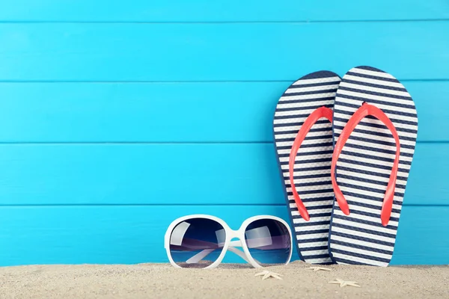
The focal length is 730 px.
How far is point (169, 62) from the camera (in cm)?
97.4
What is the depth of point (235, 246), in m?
0.863
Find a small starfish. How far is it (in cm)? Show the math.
Position in the image: (345, 283)
Opposite edges: (329, 281), (359, 285)
Span in pixels = √((359 − 329)² + (285 − 281)²) = 30 px
Real span ≈ 3.0 cm
Depth = focal length × real span ÷ span in pixels = 730 × 3.0 ÷ 30 = 73.0 cm
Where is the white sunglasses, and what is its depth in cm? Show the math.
Position in the image: (218, 241)
Opposite edges: (164, 243), (291, 241)
Span in pixels = √((291 − 164)² + (243 − 241)²) = 127 px
Real span ≈ 15.0 cm
Depth = focal length × real span ÷ span in pixels = 730 × 15.0 ÷ 127 = 86.2 cm
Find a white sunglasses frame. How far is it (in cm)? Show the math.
Position in the image: (228, 238)
Opposite edges: (165, 238), (292, 241)
Span in pixels = √((292 − 165)² + (241 − 238)²) = 127 px
Real span ≈ 14.9 cm
Depth = focal length × real span ÷ span in pixels = 730 × 14.9 ÷ 127 = 85.6 cm
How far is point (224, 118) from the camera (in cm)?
96.7
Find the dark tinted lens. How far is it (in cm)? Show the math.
Position in the image: (197, 242)
Opposite edges: (171, 254), (224, 230)
Span in pixels = √((224 − 171)² + (254 − 230)²) = 58 px
Real span ≈ 6.8 cm
Depth = focal length × real span ÷ span in pixels = 730 × 6.8 ÷ 58 = 85.6 cm
